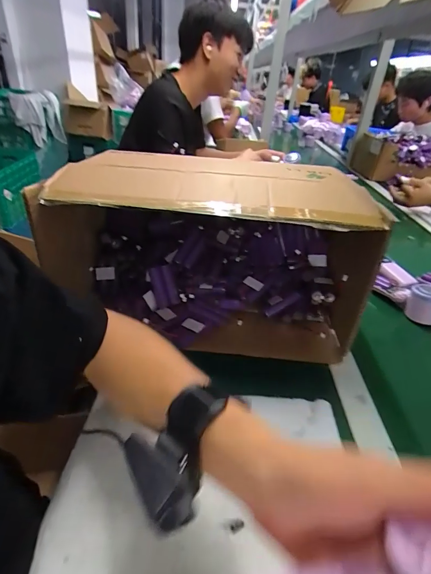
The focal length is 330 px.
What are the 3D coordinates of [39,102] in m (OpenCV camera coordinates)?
(-1.198, -1.259, 2.218)

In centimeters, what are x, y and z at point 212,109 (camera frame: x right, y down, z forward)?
(-1.4, -80.0, 146.4)

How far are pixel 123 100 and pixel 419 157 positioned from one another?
1776 millimetres

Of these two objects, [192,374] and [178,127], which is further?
[178,127]

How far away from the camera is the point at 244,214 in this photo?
366mm

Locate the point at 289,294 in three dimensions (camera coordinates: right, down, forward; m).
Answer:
(0.120, 0.012, 0.528)

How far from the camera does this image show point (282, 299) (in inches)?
20.53

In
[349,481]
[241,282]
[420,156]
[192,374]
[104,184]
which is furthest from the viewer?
[420,156]

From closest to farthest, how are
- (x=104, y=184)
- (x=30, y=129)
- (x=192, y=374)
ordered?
(x=192, y=374) < (x=104, y=184) < (x=30, y=129)

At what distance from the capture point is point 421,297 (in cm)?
56.0

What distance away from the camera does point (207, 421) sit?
219 mm

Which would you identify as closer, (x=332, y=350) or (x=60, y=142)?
(x=332, y=350)

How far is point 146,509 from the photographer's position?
0.686ft

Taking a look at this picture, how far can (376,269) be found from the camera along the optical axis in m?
0.41

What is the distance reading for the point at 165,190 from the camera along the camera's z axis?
389 mm

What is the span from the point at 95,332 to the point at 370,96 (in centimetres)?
221.7

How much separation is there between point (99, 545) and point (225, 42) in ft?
4.21

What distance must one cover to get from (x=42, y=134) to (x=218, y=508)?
8.623ft

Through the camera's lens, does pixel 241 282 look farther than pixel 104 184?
Yes

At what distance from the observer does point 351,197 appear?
0.44 metres

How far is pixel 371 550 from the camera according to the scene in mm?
147

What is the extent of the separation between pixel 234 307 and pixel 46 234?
0.30 metres

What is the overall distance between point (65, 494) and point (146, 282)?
31.9cm
